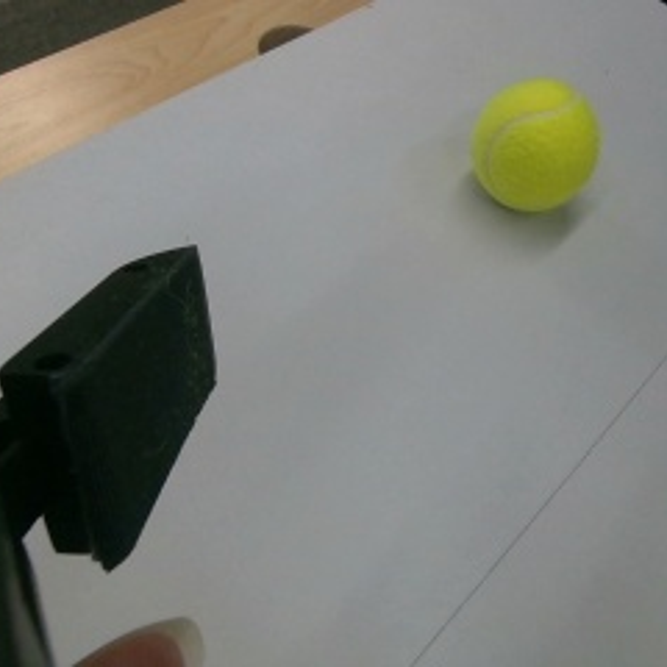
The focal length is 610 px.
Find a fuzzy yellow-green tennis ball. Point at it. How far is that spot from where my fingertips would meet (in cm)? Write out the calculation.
Where the fingertips would meet: at (440, 307), depth ≈ 10.8 cm
Fuzzy yellow-green tennis ball: at (534, 137), depth ≈ 29.1 cm
Forward = object depth - fingertip depth = 29.1 - 10.8 = 18.3 cm
Right of the fingertips ≈ 5.4 cm
Down from the fingertips ≈ -9.0 cm
Straight-line distance = √(forward² + right² + down²) = √(18.3² + 5.4² + (-9.0)²) = 21.1 cm
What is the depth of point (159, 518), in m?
0.229
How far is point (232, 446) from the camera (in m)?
0.247
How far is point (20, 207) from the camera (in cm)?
29.7
